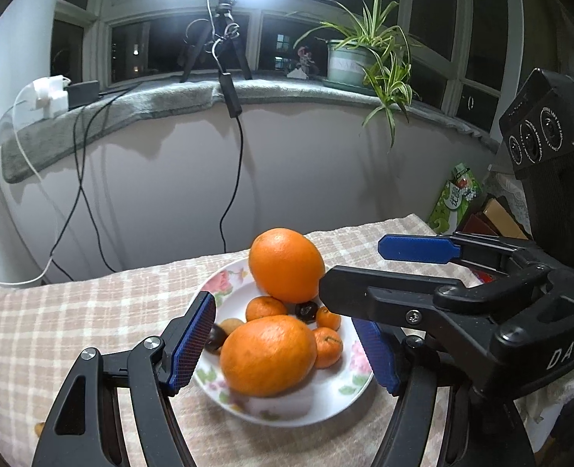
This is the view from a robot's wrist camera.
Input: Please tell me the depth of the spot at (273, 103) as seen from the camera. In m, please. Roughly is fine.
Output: About 0.35 metres from the camera.
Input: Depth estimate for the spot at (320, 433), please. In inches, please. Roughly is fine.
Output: 6 inches.
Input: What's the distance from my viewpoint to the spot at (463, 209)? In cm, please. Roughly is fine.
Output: That's 63 centimetres.
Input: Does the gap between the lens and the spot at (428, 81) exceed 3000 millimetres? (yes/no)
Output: no
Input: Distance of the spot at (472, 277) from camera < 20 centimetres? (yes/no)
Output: no
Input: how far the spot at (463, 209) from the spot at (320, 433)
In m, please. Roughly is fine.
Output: They're about 0.78 metres apart.
